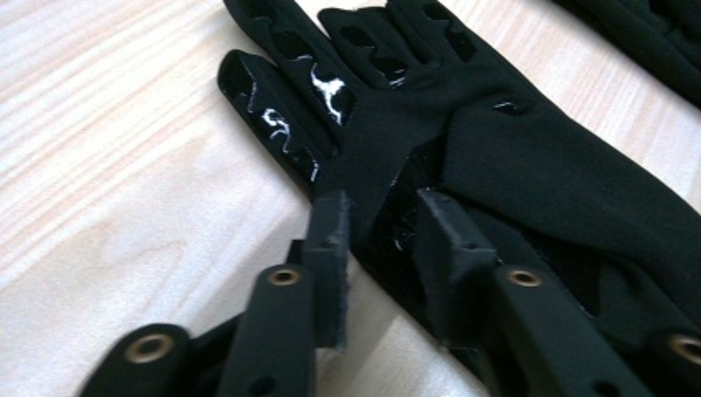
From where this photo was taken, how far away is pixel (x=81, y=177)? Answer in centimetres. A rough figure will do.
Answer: 11cm
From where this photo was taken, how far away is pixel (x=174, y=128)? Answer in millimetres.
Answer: 124mm
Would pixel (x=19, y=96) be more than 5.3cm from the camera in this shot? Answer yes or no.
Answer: Yes
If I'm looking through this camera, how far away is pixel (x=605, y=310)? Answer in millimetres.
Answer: 94mm
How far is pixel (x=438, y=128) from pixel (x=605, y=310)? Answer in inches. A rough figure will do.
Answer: 3in
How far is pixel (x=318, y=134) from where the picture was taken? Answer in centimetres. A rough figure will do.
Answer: 11cm
